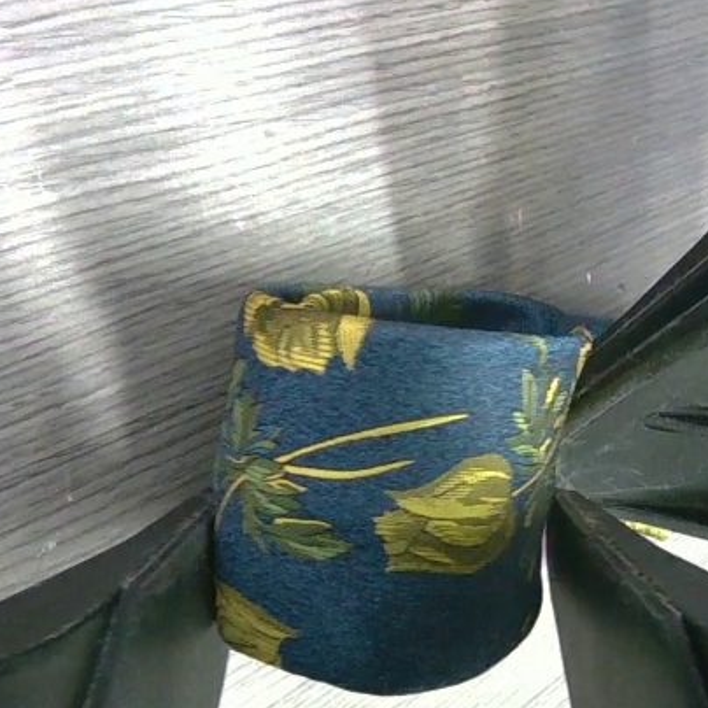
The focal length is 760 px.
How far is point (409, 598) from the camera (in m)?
0.112
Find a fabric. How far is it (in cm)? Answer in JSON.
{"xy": [398, 395], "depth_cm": 10.5}
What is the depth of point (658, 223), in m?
0.212
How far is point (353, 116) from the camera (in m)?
0.145
